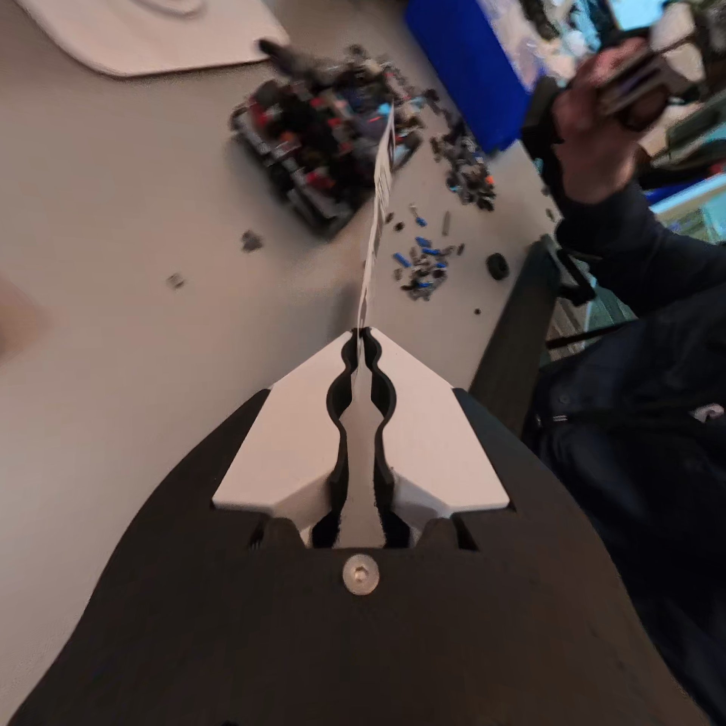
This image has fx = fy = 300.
I want to know how far the black wheel near (497, 265) is from the camera. Give it in cm.
48.7 cm

I want to know how far the white sticker sheet near (379, 188) is from the camera. Give it in cm.
15.5 cm

I want to know how far the point at (295, 180) is from the camera. Give it in cm.
26.9 cm

I want to know how far the point at (688, 221) is from the camera. Give it in cm.
320.8 cm

I want to know how far the point at (246, 421) is from the camera. Give it in cm.
8.3 cm

I want to know how far the point at (164, 145) is from the camera. Give it in cm.
23.6 cm

I'm trying to tell which is farther from the camera, the point at (612, 683) or the point at (292, 297).
the point at (292, 297)

